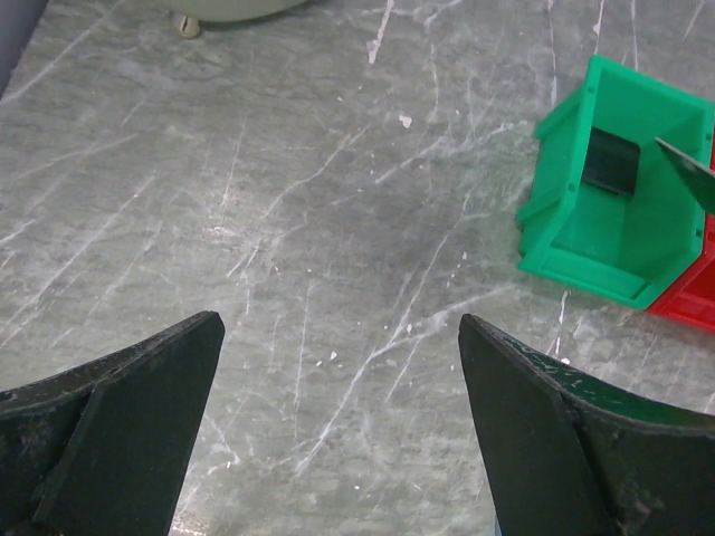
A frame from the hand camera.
What's the z-distance of pixel (492, 46) from the camera? Use meters.
=> 0.437
Find the distance between pixel (355, 460) and the camera. Use meters.
=> 0.340
How far does pixel (121, 127) sit from pixel (355, 460)? Use meters.
=> 0.330
Q: distance between pixel (200, 455) and pixel (650, 219)? Use meters.
=> 0.424
Quick one: depth of pixel (121, 127)? Use meters.
=> 0.359
Which has the lower depth value, pixel (200, 455) or pixel (560, 285)?
=> pixel (200, 455)
What distance is pixel (287, 132) from the camera at? Use meters.
=> 0.383
